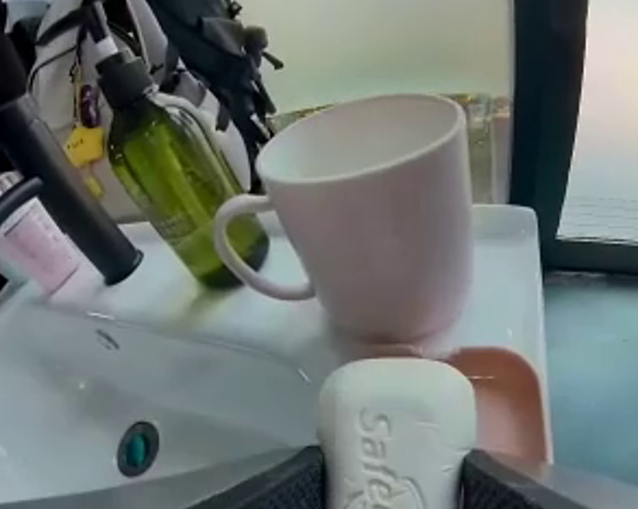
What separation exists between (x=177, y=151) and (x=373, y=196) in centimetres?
13.4

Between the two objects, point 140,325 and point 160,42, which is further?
point 160,42

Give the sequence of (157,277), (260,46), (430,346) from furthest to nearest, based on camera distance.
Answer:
1. (260,46)
2. (157,277)
3. (430,346)

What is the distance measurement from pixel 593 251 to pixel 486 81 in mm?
678

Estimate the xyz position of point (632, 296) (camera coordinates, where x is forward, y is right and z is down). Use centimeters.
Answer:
(78.9, 105.3, 11.8)

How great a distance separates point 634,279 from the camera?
825mm

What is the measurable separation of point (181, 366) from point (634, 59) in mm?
1052

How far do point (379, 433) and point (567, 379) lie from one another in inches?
38.90

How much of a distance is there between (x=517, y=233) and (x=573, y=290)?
1.06 metres

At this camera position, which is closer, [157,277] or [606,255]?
[157,277]

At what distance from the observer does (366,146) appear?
144 millimetres

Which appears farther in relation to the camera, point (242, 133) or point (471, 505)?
point (242, 133)

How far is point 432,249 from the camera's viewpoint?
11.9 centimetres

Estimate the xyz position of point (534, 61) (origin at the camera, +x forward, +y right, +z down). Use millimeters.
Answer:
(608, 467, -469)

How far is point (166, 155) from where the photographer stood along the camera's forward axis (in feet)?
0.61

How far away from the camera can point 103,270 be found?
30.2cm

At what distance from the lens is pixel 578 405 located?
0.66 meters

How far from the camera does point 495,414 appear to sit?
0.334 feet

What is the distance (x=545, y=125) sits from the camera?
0.69m

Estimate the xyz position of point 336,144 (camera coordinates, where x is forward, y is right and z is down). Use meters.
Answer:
(0.147, 0.007, -0.049)

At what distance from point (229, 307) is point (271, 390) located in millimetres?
60

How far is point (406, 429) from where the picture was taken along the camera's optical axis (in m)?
0.08

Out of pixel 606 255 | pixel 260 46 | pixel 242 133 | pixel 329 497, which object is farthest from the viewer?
pixel 606 255
